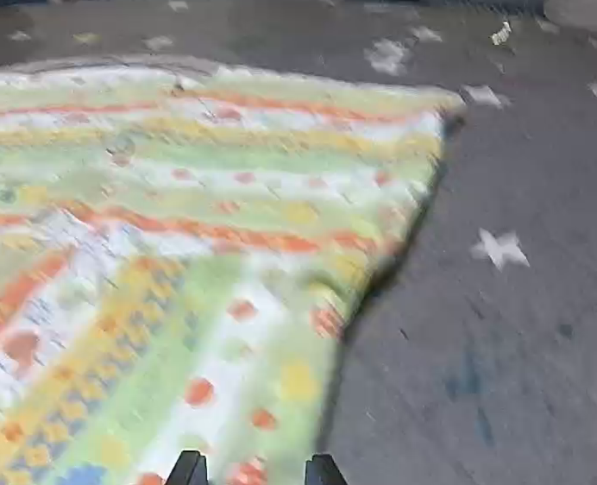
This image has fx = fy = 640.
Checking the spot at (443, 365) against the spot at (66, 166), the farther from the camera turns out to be the spot at (66, 166).
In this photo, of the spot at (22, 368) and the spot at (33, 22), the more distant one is the spot at (33, 22).
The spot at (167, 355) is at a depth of 20 cm.
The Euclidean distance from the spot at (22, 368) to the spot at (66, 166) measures 16 cm.
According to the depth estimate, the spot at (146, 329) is 21 cm from the camera.
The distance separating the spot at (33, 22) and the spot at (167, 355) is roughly 49 cm.
